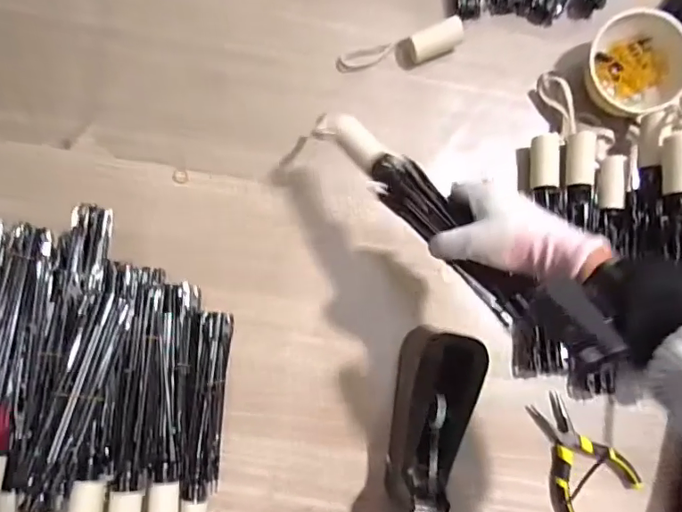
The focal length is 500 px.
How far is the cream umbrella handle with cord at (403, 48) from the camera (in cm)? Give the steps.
Opposite edges: (337, 71), (463, 27)
Actual span: about 16.1 cm
Span in the image = sqrt((463 - 337)^2 + (71 - 27)^2) = 133 px
Distance = focal length * actual span / span in the image = 500 * 16.1 / 133 = 60.5 cm
